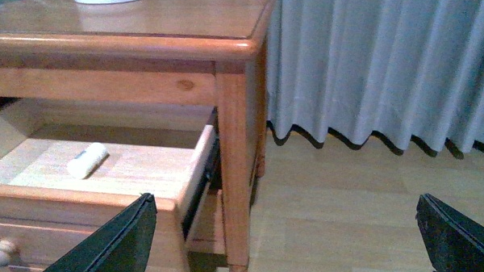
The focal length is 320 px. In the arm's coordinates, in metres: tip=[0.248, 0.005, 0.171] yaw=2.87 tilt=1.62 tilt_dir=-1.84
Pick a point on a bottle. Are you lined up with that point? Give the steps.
Bottle: pixel (86, 159)
Where the gripper would land if lowered vertically: below the picture
Offset right in the picture ≈ -0.251 m
Offset up in the picture ≈ 0.297 m
Picture right, in the arm's axes = (cos(yaw), sin(yaw)) = (cos(2.87), sin(2.87)) = (-0.963, 0.268)
Picture up, in the arm's axes = (-sin(yaw), cos(yaw)) = (-0.268, -0.963)
Move = offset right × picture right + offset up × picture up = -0.251 × (-0.963, 0.268) + 0.297 × (-0.268, -0.963) = (0.162, -0.353) m
Goal = tip + move = (0.248, 0.005) + (0.162, -0.353) = (0.410, -0.348) m
Distance to move = √(0.162² + (-0.353)²) = 0.388 m
Lined up (within 0.02 m)? 0.388 ≥ 0.02, so no
